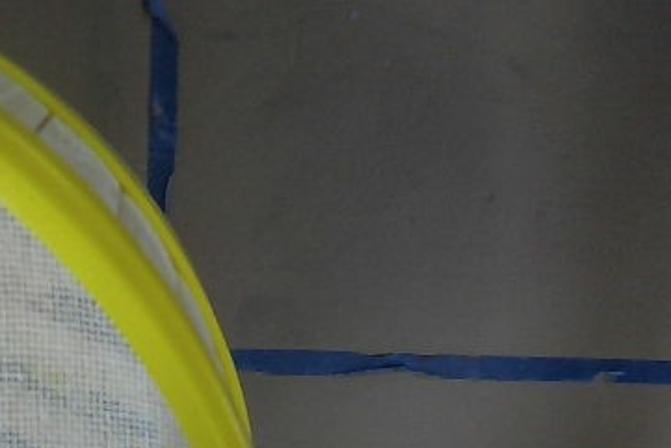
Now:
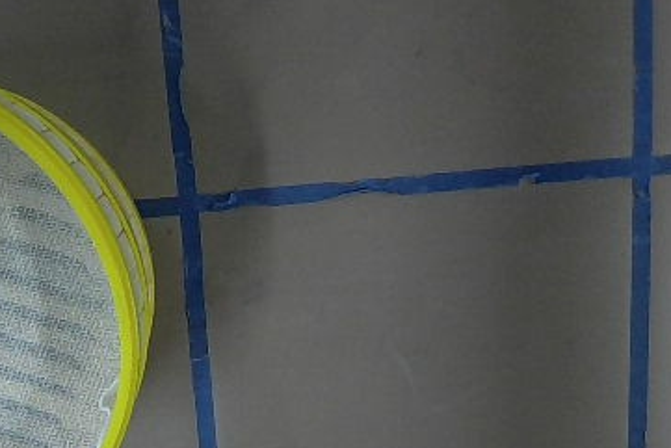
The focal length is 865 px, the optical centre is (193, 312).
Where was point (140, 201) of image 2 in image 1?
hidden
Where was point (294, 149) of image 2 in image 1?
[311, 303]
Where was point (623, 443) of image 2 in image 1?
out of view
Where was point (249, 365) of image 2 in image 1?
out of view
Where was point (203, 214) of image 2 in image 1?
hidden
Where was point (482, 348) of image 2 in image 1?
out of view
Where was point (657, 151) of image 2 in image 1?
out of view
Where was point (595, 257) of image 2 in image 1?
out of view
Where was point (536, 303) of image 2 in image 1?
out of view
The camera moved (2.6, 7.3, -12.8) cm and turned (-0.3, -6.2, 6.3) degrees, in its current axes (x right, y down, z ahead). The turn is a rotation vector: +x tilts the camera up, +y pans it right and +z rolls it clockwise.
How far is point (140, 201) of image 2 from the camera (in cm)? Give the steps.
In image 1: hidden, so can't triangulate
Depth ≈ 45.6 cm
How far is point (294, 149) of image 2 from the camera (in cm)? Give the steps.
In image 1: (311, 303)
Lens distortion: small
Corrected for the turn = (311, 303) rotated by (0.3, 6.2, -6.3) degrees = (406, 280)
Shift in y = 280 - 149 = 131 px
Pixels from centre = 280 - 312 = -32 px
Depth = (focal length * move down - pixels from centre * move ahead) / shift = (865 * 7.3 - (-32) * (-12.8)) / 131 = (6314.5 - 409.6) / 131 = 5904.9 / 131 = 45.1 cm
